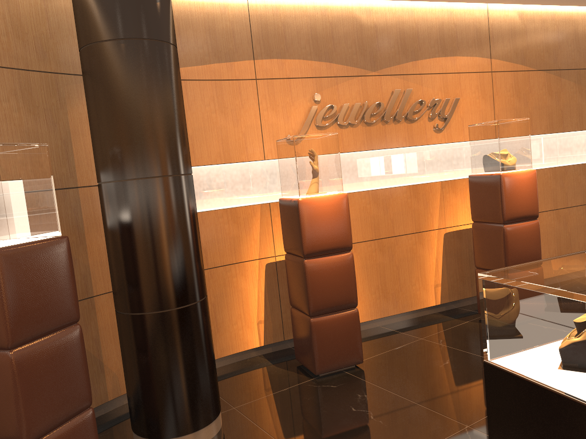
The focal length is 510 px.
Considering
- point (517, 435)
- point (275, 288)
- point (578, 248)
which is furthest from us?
point (578, 248)

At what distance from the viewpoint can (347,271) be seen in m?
4.21

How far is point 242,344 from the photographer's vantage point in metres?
4.73

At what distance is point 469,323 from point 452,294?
0.51 meters

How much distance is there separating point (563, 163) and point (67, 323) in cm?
580

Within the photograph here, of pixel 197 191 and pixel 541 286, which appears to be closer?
pixel 541 286

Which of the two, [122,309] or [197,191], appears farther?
[197,191]

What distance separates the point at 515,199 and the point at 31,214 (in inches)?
163

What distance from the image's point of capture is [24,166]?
2.57 m

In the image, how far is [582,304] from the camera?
165 centimetres

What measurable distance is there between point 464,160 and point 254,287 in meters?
2.73

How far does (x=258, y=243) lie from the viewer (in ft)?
15.6

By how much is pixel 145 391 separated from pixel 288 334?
6.29 feet

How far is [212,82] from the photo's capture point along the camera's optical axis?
4510 mm

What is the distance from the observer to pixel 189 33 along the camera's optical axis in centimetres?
439

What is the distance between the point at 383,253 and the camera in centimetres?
528

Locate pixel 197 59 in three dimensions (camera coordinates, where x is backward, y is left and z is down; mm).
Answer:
(-4436, 838, -1403)

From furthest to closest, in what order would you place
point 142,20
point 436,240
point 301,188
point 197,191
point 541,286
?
point 436,240
point 197,191
point 301,188
point 142,20
point 541,286

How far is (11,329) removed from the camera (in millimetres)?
2410

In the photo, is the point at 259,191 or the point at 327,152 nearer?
the point at 327,152

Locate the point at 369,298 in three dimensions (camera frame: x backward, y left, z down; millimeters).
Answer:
(-5246, -790, 813)

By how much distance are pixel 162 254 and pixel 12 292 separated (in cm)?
91

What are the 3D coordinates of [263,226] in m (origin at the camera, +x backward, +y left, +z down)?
(-4.78, 0.28, 0.07)
